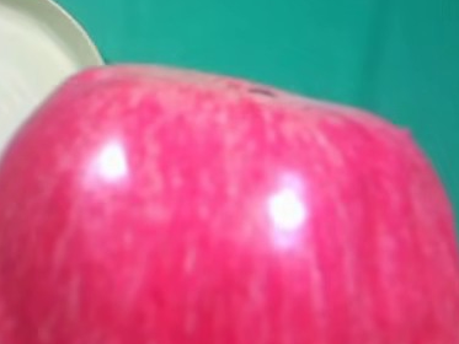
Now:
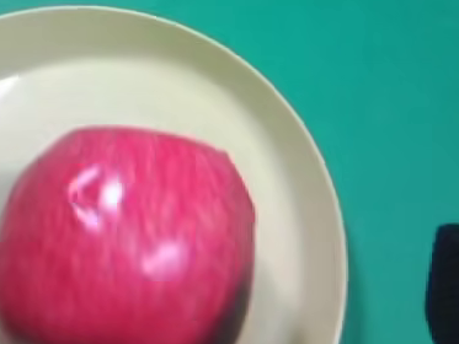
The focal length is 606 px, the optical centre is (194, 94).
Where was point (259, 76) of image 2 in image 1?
[52, 5]
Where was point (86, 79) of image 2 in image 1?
out of view
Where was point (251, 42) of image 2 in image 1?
out of view
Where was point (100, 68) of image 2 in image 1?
out of view
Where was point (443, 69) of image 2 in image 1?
out of view
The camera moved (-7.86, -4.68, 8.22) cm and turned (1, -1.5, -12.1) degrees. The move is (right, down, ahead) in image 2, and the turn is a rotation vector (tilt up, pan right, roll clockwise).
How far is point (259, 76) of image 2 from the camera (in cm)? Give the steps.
Match in image 1: (52, 5)
Lens distortion: small
Corrected for the turn = (52, 5) rotated by (-1, 1.5, 12.1) degrees = (89, -10)
Shift in x = 89 - 259 = -170 px
Pixels from centre = 89 - 194 = -105 px
Depth = (focal length × move right - pixels from centre × move ahead) / shift = (606 × (-7.86) - (-105) × 8.22) / (-170) = (-4763.16 - (-863.1)) / (-170) = -3900.06 / (-170) = 22.9 cm
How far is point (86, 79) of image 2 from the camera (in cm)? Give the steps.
Match in image 1: out of view, so can't triangulate
Estimated depth ≈ 24.2 cm
